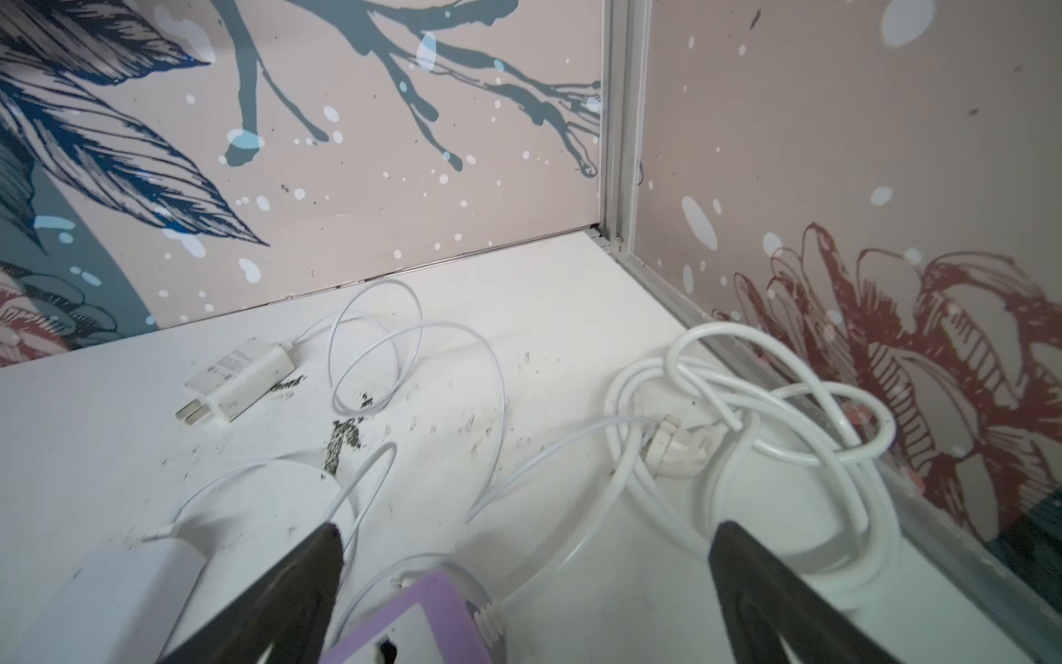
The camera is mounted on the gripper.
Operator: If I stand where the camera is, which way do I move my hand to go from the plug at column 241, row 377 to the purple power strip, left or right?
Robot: Right.
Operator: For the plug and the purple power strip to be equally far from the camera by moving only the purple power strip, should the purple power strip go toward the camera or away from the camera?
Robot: Away from the camera.
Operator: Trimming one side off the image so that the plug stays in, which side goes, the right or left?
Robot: Right.
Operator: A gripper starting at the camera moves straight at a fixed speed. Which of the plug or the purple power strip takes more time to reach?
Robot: The plug.
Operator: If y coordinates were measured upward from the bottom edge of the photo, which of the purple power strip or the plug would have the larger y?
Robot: The plug.
